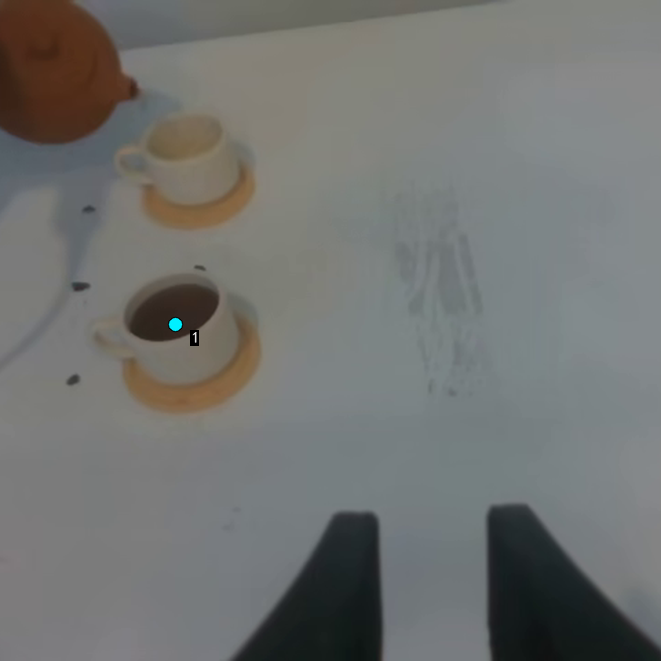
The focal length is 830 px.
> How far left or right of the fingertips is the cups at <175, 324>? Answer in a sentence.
It comes to 11.4 cm left.
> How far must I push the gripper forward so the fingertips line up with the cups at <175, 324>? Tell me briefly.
About 29.6 cm, forward only.
